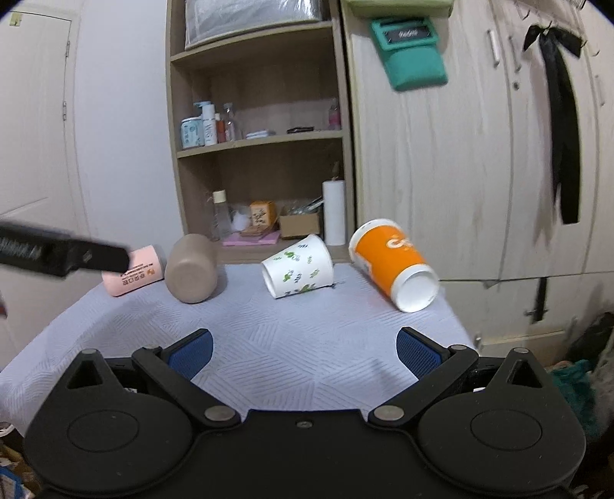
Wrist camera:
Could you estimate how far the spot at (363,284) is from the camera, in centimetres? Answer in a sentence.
In camera coordinates, the spot at (363,284) has a depth of 39.7 centimetres.
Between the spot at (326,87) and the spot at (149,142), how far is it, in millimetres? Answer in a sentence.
Between the spot at (149,142) and the spot at (326,87), the distance is 785 millimetres.
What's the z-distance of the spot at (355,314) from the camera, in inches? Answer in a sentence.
From the viewpoint of this photo, the spot at (355,314) is 13.0 inches away.
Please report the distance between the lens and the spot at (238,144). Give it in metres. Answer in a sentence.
The distance between the lens and the spot at (238,144) is 0.672 metres.
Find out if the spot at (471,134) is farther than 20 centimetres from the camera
Yes
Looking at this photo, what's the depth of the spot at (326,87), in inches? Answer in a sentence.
Looking through the camera, the spot at (326,87) is about 31.9 inches away.
